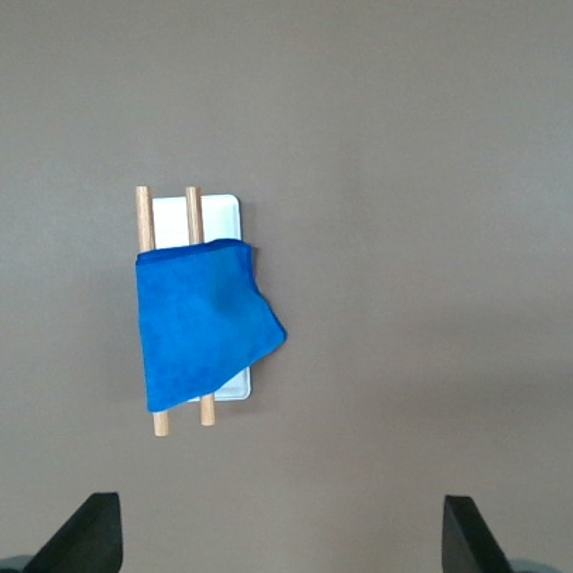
How far is the cloth at column 209, row 323 displaced sideways from the gripper fingers in mm? Just the number. Positive means right.
-95
Tell me whether the jaws would still fall short of the cloth at column 209, row 323 once pushed 200 millimeters along their axis. Return a boolean.
true
